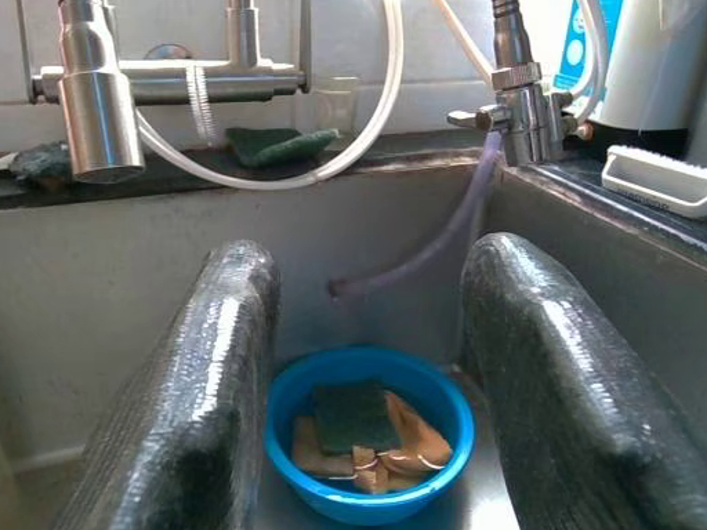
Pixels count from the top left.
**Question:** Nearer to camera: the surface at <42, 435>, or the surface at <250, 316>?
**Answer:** the surface at <250, 316>

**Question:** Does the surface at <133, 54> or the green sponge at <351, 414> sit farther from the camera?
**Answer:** the green sponge at <351, 414>

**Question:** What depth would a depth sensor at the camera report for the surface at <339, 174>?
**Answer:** 41.8 cm

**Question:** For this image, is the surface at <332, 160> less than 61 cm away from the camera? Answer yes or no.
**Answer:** yes

